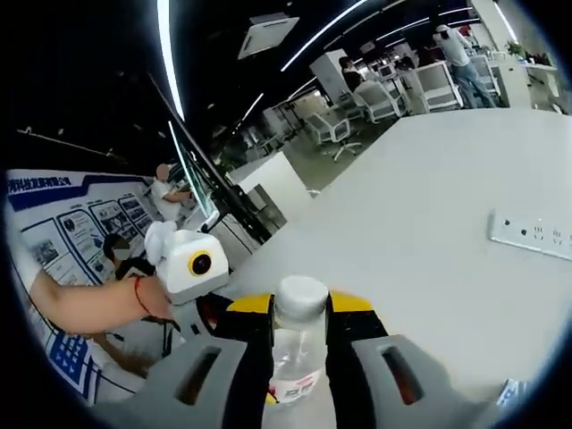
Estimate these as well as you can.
Measured from the camera, the white cap at 300,298 is 10 cm away.
The 3D distance between the point at 371,352 and the white cap at 300,298 comes to 5 cm.
Between the point at 404,321 and the point at 291,189, the one that comes first in depth is the point at 404,321.
When the point at 349,275 and the point at 163,311 are compared by distance to the camera, the closer is the point at 163,311.
The point at 343,302 and the point at 371,352 differ in depth, and the closer of them is the point at 371,352.
The 3D distance between the point at 291,189 and the point at 404,321 comes to 189 cm.
From the viewpoint of this photo, the point at 405,103 is 224 cm away.
